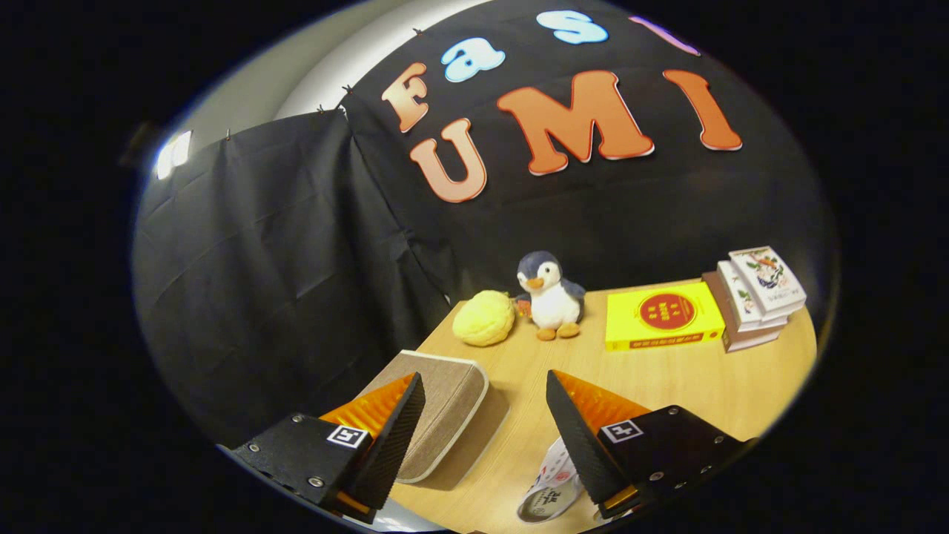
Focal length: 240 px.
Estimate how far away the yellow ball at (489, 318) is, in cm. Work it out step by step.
Actual size ≈ 15.4 cm
Edges: (454, 318), (515, 318)
Apparent size = 515 - 454 = 61 px
Distance from the camera = focal length × actual size / apparent size = 240 × 15.4 / 61 = 60.6 cm
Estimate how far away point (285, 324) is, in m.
0.692
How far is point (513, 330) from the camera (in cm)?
64.3
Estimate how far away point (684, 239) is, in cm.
48.1
